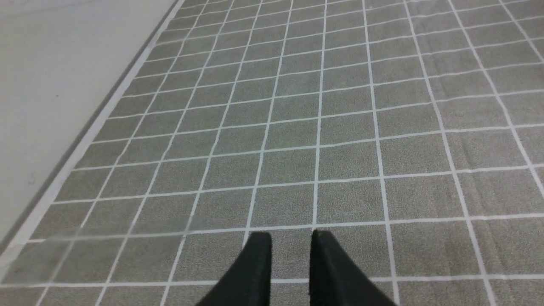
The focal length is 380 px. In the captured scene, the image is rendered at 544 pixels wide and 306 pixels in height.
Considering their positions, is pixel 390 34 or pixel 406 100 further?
pixel 390 34

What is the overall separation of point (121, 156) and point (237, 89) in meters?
0.137

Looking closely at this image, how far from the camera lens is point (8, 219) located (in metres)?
0.347

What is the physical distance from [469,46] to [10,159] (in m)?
0.477

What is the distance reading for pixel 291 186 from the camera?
0.977 feet

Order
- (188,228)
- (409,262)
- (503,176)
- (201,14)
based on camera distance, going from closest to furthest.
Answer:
(409,262) → (503,176) → (188,228) → (201,14)

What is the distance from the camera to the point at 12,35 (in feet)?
2.298

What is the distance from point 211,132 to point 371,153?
155mm

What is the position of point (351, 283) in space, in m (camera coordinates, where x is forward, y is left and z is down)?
(0.085, -0.017, 0.028)

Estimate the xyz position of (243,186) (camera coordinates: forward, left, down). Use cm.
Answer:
(31.0, 2.5, 2.3)

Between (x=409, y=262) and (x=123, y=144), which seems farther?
(x=123, y=144)

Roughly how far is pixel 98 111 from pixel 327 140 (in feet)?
0.946

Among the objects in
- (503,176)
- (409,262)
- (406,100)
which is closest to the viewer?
(409,262)

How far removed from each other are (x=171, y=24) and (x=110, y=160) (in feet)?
0.987

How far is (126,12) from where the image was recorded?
63.2 centimetres

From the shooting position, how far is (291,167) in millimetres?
312

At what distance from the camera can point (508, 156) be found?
0.886 feet

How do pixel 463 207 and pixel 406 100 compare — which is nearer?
pixel 463 207

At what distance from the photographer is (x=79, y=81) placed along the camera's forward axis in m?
0.493

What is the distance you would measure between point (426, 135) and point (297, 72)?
0.165 metres

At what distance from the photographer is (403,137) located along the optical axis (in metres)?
0.307

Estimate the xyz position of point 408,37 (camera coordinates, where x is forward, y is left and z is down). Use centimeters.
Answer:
(41.1, -14.3, -12.9)

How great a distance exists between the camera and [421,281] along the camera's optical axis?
0.729ft
